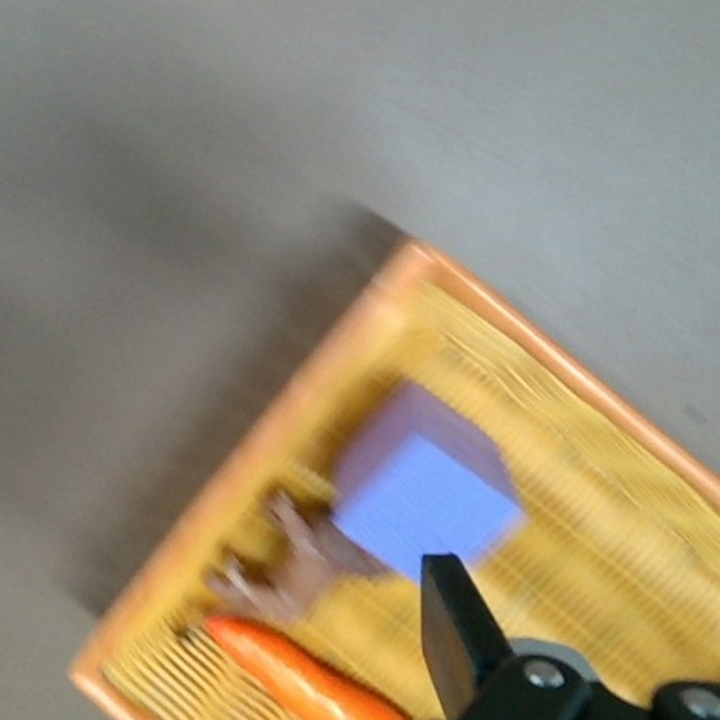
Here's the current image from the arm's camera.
side-to-side offset of the brown basket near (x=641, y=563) from fingertips
Roughly is fine. Reply in plain English.
The lateral shift required before the jaws line up with the brown basket is 9 inches right.
What's the camera's distance to the brown basket? Roughly is fine. Reply in plain English.
The depth of the brown basket is 15 inches.
